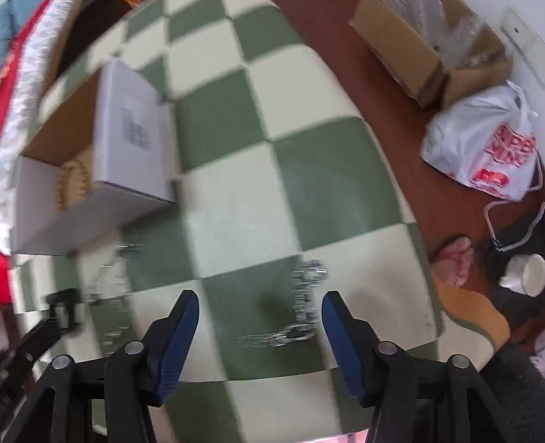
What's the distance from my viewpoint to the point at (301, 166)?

About 17.4 centimeters

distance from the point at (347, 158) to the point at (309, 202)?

About 3.9 centimeters

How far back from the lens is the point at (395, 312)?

About 14.7 centimeters

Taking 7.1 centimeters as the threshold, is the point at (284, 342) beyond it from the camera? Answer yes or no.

Yes

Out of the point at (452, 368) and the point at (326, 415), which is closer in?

The point at (452, 368)

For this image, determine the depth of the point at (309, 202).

About 17.0 centimeters

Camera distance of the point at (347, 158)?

About 16.6 centimeters

